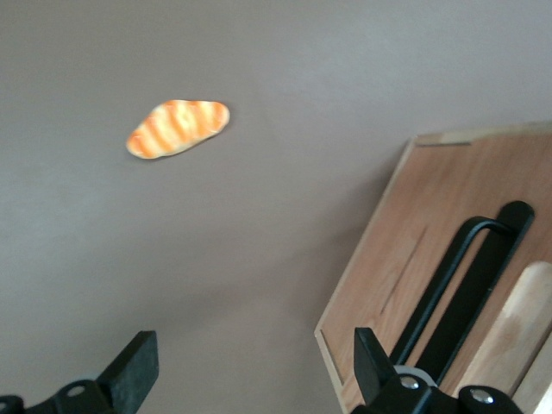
Operator: I'm about to grab the roll. How wide is it, in cm? Reply in plain English.
Robot: roughly 6.3 cm
Operator: The roll, length end to end, in cm? Reply in plain English.
Robot: 13.3 cm, roughly.
Operator: what is distance of the roll to the camera
In cm, please. Reply in plain English.
Robot: Around 42.4 cm.
